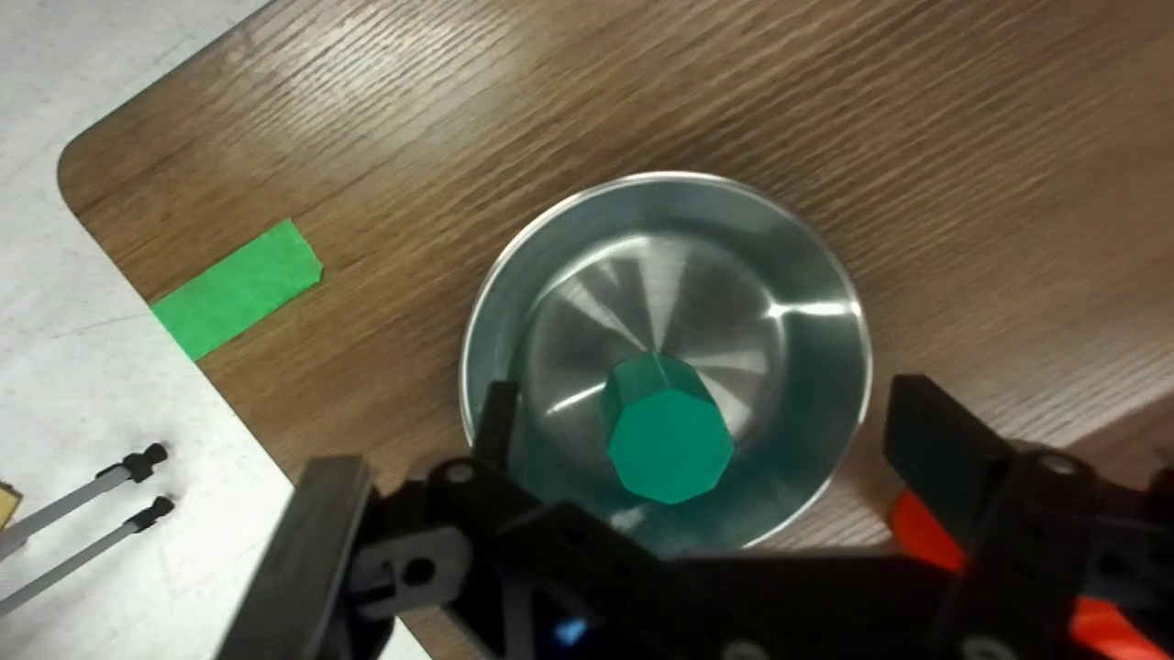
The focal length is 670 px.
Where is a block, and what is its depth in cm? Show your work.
Position in the image: (670, 447)
Opposite edges: (607, 450), (716, 405)
Span in pixels = sqrt((716 - 607)^2 + (450 - 405)^2) = 118 px
Actual span ≈ 3.4 cm
Distance from the camera = focal length * actual span / span in pixels = 670 * 3.4 / 118 = 19.3 cm
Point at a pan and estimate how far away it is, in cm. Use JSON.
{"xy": [641, 275], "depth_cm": 23.2}
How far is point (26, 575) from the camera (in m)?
0.994
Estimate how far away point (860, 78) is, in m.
0.222
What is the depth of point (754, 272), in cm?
22.8
